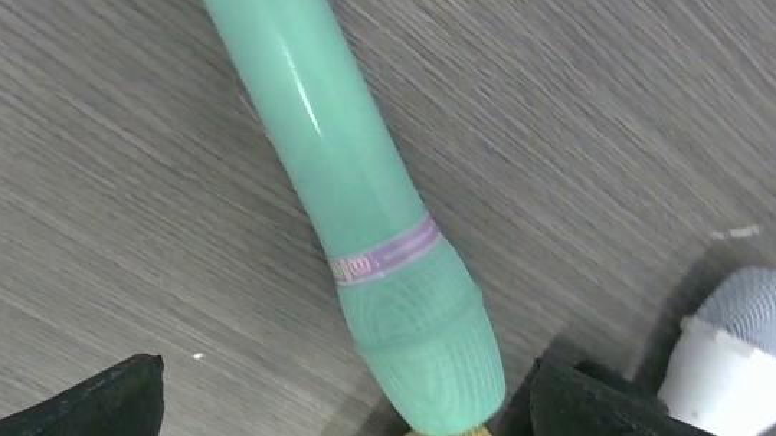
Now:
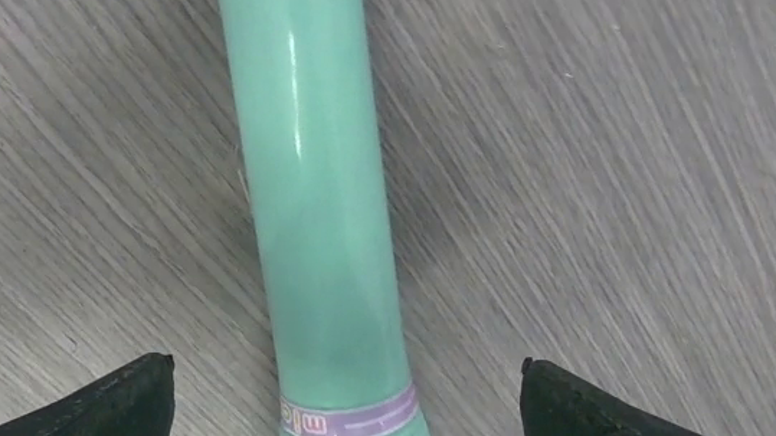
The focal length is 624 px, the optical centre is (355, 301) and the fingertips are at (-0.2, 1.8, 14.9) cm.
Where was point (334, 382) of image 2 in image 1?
[364, 226]
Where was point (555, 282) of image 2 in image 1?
[534, 113]
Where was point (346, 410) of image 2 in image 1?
[380, 244]
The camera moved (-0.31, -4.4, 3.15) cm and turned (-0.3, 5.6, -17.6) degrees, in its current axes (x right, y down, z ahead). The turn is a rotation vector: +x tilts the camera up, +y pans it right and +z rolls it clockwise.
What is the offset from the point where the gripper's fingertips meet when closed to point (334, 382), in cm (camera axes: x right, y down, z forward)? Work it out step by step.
Match in image 1: (364, 226)
Lens distortion: small
With the camera's turn undone = (364, 226) rotated by (0.3, -5.6, 17.6) degrees = (327, 220)
Shift in y = 220 − 382 = -162 px
Pixels from centre = 220 − 301 = -81 px
Depth = (focal length × move down − pixels from centre × move ahead) / shift = (624 × (-4.4) − (-81) × 3.15) / (-162) = (-2745.6 − (-255.15)) / (-162) = -2490.45 / (-162) = 15.4 cm
Right of the camera = (x − centre x) × depth / focal length = (334 − 355) × 15.4 / 624 = -0.5 cm
Down from the camera = (y − centre y) × depth / focal length = (382 − 301) × 15.4 / 624 = 2.0 cm
From the fingertips = (right, down, depth) − fingertips = (-0.5, 2.0, 15.4) − (-0.2, 1.8, 14.9) = (-0.3, 0.2, 0.5) cm
Between the fingers? yes
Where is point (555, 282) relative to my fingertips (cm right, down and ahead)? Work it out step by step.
Match in image 1: (534, 113)
Lens distortion: small
With the camera's turn undone = (534, 113) rotated by (0.3, -5.6, 17.6) degrees = (518, 167)
Shift in y = 167 − 282 = -115 px
Pixels from centre = 167 − 301 = -134 px
Depth = (focal length × move down − pixels from centre × move ahead) / shift = (624 × (-4.4) − (-134) × 3.15) / (-115) = (-2745.6 − (-422.1)) / (-115) = -2323.5 / (-115) = 20.2 cm
Right of the camera = (x − centre x) × depth / focal length = (555 − 355) × 20.2 / 624 = 6.5 cm
Down from the camera = (y − centre y) × depth / focal length = (282 − 301) × 20.2 / 624 = -0.6 cm
From the fingertips = (right, down, depth) − fingertips = (6.5, -0.6, 20.2) − (-0.2, 1.8, 14.9) = (6.7, -2.4, 5.3) cm
Between the fingers? no
